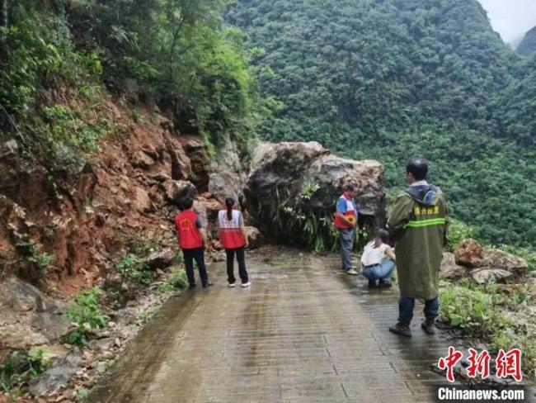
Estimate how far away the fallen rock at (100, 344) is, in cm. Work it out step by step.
Opposite edges: (89, 346), (114, 342)
Actual span ≈ 28.8 cm
Span in pixels = √((114 − 89)² + (346 − 342)²) = 25 px
Focal length ≈ 410 px
Distance from the camera = focal length × actual span / span in pixels = 410 × 28.8 / 25 = 472.3 cm
